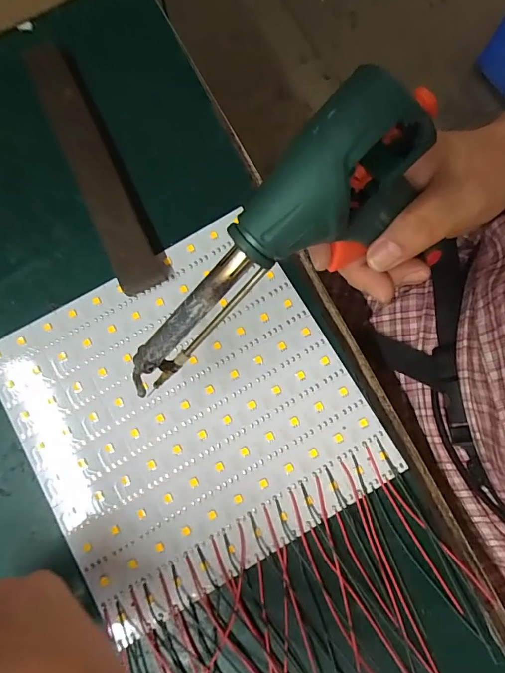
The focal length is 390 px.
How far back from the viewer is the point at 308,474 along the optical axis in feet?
0.834

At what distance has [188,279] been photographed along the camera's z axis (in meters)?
0.277

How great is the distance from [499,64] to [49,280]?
5.084 ft

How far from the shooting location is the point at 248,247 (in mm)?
166

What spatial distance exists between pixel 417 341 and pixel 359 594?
0.203 m

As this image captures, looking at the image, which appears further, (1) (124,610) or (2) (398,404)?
(2) (398,404)

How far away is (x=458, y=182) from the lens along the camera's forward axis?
184mm

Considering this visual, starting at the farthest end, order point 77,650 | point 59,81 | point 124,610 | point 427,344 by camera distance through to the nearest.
1. point 427,344
2. point 59,81
3. point 124,610
4. point 77,650

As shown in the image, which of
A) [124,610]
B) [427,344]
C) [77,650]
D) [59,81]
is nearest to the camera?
[77,650]

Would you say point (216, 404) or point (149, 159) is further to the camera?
point (149, 159)

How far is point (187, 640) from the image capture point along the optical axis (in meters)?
0.238

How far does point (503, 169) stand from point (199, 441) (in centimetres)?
23.4

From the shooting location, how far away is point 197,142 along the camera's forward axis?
0.297 m

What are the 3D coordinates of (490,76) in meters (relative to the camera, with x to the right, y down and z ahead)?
(0.778, -0.850, 1.260)

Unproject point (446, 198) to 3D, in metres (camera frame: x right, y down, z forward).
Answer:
(0.091, -0.065, 0.182)

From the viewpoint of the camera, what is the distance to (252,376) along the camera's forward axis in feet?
0.872

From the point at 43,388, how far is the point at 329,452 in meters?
0.199

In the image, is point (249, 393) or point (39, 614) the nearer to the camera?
point (39, 614)

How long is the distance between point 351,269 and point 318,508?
0.154 meters

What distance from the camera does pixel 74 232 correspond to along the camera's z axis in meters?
0.280

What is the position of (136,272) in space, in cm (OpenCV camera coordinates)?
(-8.3, -4.5, 27.4)

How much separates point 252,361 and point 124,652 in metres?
0.198

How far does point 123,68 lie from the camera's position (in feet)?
1.027
